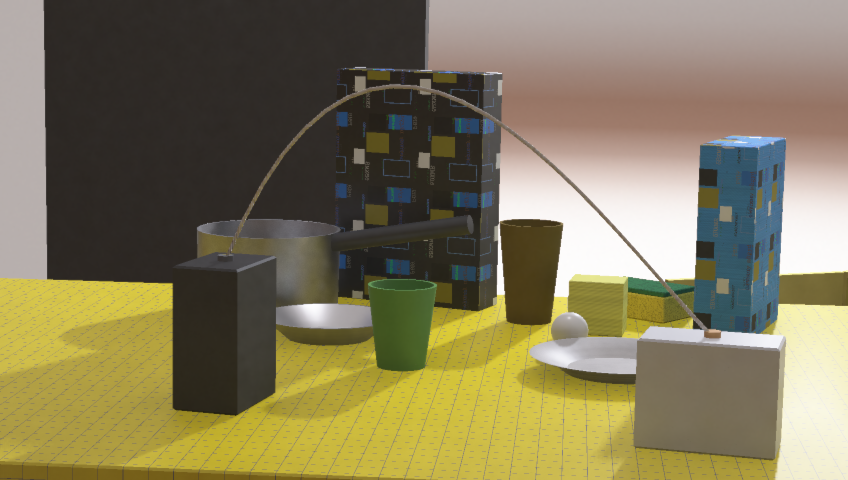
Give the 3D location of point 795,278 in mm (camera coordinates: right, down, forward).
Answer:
(738, 77, 3368)

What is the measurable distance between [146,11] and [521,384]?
228.7cm

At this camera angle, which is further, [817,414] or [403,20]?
[403,20]

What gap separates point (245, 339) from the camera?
4.928ft

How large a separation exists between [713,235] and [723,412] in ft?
1.657

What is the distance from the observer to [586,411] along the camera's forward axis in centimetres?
153.6

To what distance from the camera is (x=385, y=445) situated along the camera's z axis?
1.406 m

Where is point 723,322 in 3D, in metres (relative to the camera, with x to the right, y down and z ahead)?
(0.331, 0.091, 1.871)

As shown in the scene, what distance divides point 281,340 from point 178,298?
345 mm

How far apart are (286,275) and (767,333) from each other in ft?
1.807

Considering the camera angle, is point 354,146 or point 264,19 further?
point 264,19

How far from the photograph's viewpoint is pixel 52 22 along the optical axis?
3.742 m

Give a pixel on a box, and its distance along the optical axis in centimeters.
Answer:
[420, 179], 203.5 centimeters

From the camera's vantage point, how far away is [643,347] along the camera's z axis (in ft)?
4.587

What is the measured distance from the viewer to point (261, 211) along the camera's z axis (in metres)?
3.758

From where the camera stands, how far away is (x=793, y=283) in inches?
132.60

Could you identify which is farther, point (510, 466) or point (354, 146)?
point (354, 146)

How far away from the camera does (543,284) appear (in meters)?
1.934
